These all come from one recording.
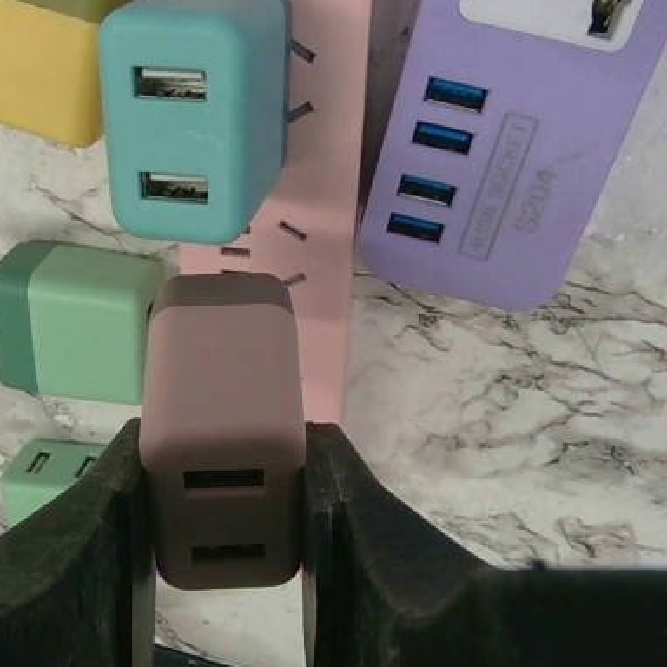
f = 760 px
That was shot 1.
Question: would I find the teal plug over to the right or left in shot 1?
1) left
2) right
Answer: 1) left

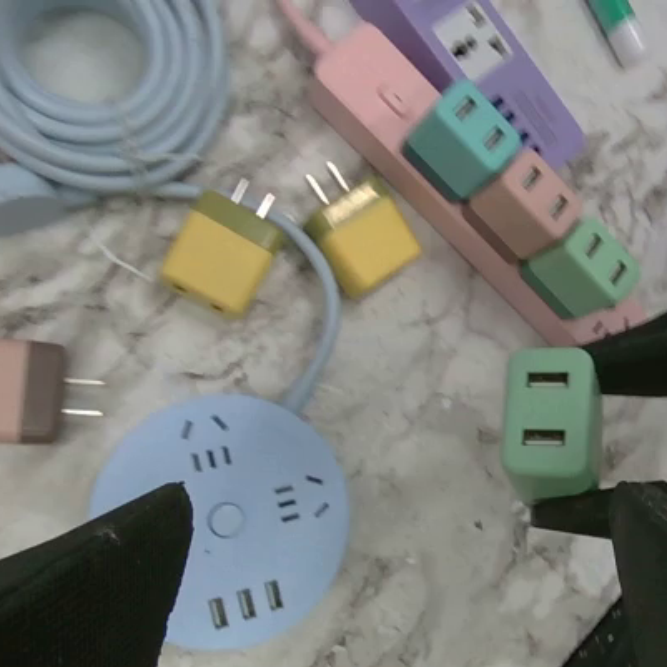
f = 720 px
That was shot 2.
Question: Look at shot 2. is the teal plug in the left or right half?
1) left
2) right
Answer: 2) right

